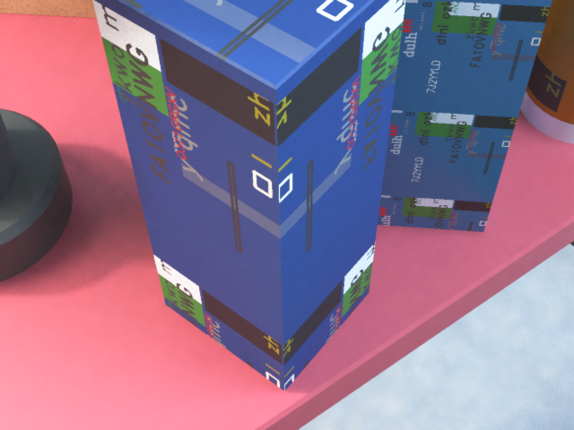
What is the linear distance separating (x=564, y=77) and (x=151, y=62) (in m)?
0.262

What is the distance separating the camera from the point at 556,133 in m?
0.490

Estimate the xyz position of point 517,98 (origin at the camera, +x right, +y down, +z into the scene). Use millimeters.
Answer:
(99, -50, 375)

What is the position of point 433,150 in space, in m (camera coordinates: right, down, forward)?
(0.068, -0.030, 0.407)

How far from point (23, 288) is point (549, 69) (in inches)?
11.63

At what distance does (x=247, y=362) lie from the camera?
410mm

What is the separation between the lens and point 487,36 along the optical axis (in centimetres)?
34.9

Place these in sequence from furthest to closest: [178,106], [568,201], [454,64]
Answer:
[568,201], [454,64], [178,106]

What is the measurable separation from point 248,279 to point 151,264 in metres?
0.116

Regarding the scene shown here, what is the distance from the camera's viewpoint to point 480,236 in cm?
45.4

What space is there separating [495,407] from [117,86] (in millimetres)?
1197

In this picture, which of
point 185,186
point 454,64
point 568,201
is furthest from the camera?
point 568,201

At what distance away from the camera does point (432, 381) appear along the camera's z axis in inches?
55.55

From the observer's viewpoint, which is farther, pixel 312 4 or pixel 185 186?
pixel 185 186

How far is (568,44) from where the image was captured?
1.457 feet

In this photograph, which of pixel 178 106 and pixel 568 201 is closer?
pixel 178 106

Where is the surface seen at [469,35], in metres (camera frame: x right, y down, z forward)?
(0.073, -0.072, 0.349)

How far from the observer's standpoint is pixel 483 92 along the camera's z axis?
374mm

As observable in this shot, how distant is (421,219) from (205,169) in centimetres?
17.6

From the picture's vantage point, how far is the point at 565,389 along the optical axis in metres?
1.400

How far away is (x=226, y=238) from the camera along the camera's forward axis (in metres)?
0.332

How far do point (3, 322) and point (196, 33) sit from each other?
0.229 metres
